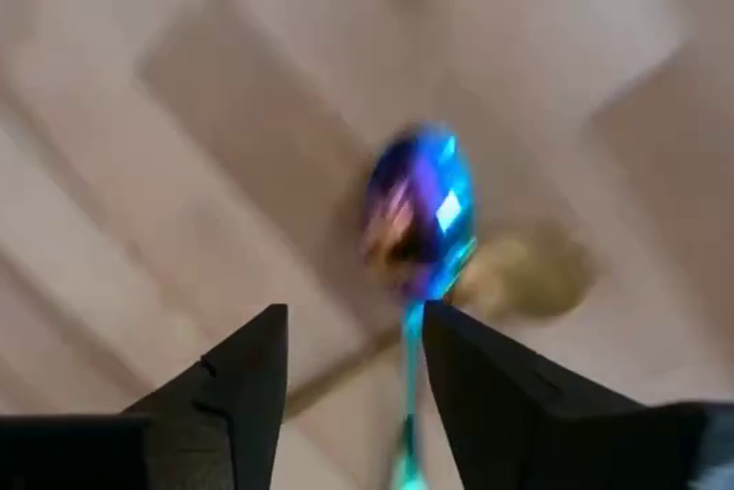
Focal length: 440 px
Input: Should a gripper that must stay clear of the iridescent spoon @ column 424, row 204 avoid moving right from the gold spoon @ column 536, row 272, as seen by the camera?
Output: no
Input: If the gold spoon @ column 536, row 272 is the target, which direction of camera turn would worsen the aim, right or left?
Output: left
